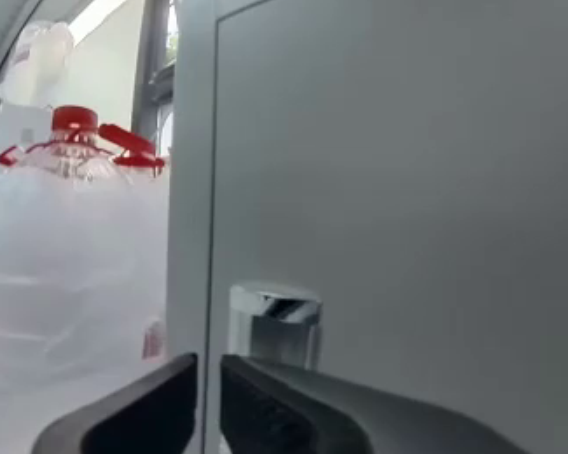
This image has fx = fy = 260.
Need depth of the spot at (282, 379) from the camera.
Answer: 8.2 cm.
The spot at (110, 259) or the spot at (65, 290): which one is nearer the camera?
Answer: The spot at (65, 290).
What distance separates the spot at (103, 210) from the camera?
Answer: 23.0 cm.
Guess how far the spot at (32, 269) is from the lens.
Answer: 17.1 cm.
